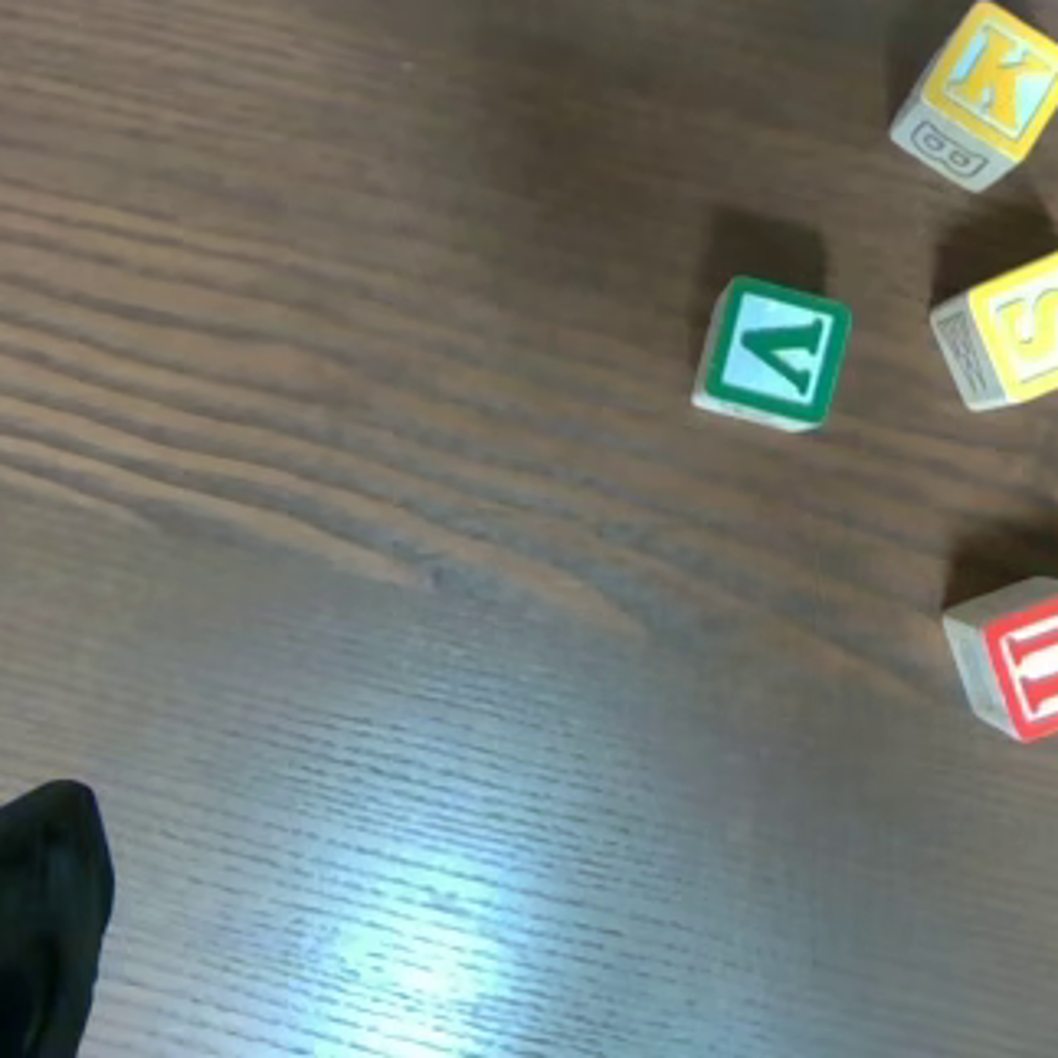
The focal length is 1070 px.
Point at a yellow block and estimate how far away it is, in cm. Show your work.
Pixel: (1000, 80)
Opposite edges: (946, 46), (1051, 112)
Span in the image = √((1051 − 946)² + (112 − 46)²) = 124 px
Real span ≈ 3.0 cm
Distance from the camera = focal length × real span ÷ span in the image = 1070 × 3.0 ÷ 124 = 25.9 cm
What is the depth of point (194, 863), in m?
0.283
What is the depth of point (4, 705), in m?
0.283
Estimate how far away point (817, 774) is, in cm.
28.6
